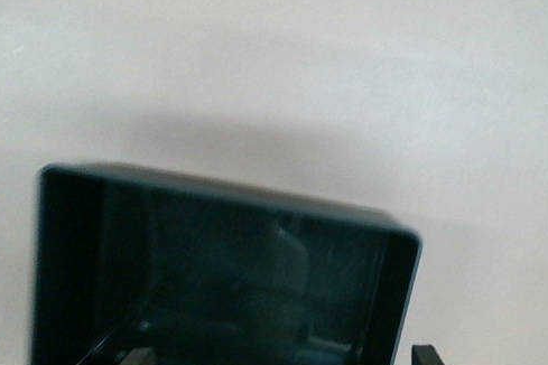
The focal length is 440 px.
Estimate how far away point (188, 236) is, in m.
0.464
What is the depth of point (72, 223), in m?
0.411
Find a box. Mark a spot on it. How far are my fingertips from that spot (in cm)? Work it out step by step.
Where the fingertips would meet: at (284, 353), depth ≈ 16.4 cm
Box: at (389, 345), depth ≈ 39.3 cm
Forward = object depth - fingertip depth = 39.3 - 16.4 = 22.9 cm
Right of the fingertips ≈ 8.0 cm
Down from the fingertips ≈ 7.7 cm
Straight-line distance = sqrt(forward^2 + right^2 + down^2) = sqrt(22.9^2 + 8.0^2 + 7.7^2) = 25.4 cm
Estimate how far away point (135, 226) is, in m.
0.465
